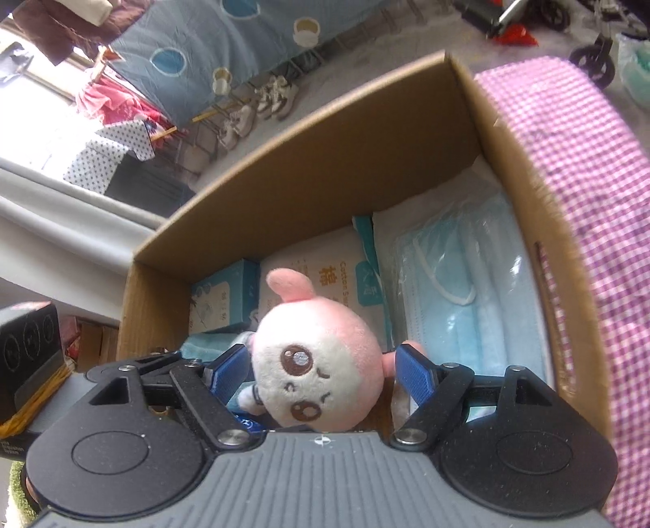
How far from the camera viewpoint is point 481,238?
0.173 meters

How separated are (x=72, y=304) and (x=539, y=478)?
4.208ft

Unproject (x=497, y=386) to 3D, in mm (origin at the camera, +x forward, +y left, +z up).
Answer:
(77, -53, -33)

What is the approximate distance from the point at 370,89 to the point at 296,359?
0.521ft

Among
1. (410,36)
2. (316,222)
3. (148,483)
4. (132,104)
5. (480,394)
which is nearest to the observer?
(148,483)

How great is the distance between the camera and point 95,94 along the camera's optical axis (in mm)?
1214

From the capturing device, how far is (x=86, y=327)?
1.065 m

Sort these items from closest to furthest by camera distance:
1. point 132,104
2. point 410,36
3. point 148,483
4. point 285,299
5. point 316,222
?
1. point 148,483
2. point 285,299
3. point 316,222
4. point 410,36
5. point 132,104

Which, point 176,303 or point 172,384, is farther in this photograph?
point 176,303

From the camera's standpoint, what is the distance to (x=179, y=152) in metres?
1.694

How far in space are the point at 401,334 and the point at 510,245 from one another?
0.092 meters

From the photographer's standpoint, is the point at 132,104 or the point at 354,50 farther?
the point at 132,104

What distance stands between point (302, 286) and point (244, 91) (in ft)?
5.678

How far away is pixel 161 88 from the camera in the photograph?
1.334 meters

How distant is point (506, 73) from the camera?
218 mm

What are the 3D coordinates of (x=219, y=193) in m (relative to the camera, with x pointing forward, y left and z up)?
(0.222, 0.080, 0.066)

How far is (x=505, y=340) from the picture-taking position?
0.149 meters

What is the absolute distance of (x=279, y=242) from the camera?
28.3cm

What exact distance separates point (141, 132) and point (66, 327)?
1005 millimetres

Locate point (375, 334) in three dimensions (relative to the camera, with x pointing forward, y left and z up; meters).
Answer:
(0.213, -0.038, -0.041)

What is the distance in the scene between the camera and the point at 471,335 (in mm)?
165

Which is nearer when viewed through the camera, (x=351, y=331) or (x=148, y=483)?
(x=148, y=483)
